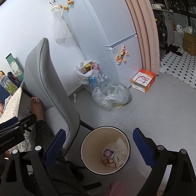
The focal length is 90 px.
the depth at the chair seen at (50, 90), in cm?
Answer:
34
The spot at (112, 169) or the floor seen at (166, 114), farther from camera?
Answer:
floor seen at (166, 114)
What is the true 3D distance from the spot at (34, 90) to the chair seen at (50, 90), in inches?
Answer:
15
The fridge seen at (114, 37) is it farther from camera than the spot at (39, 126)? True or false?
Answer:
True
